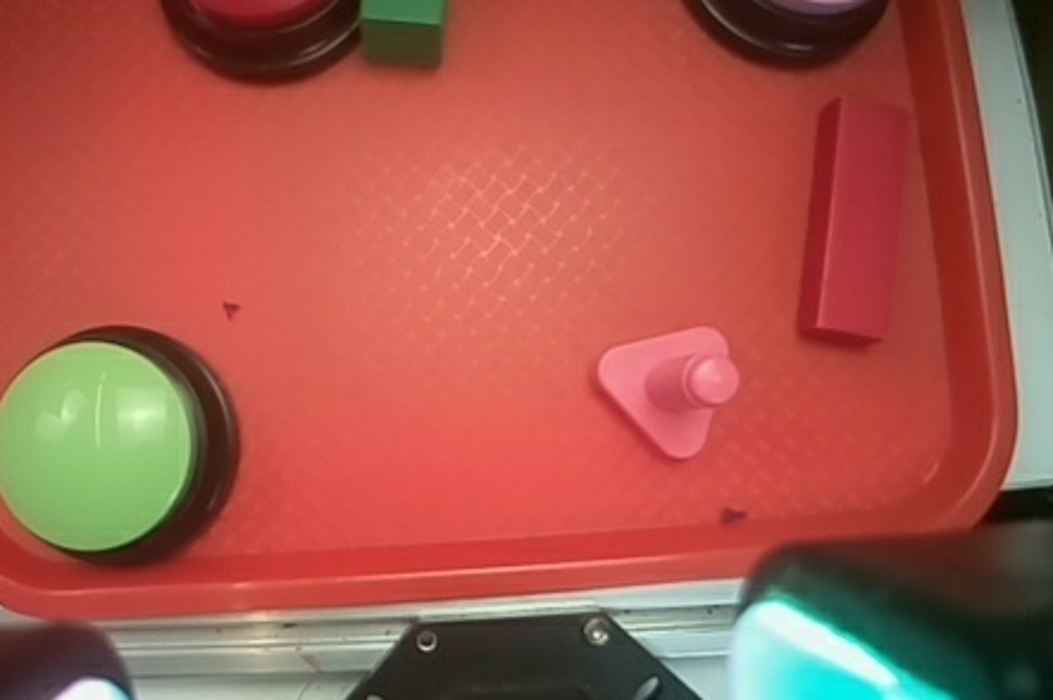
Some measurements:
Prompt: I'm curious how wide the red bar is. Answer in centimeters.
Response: Roughly 3.5 cm

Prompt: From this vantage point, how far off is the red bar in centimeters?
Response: Roughly 28.7 cm

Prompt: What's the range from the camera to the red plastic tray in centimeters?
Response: Roughly 29.9 cm

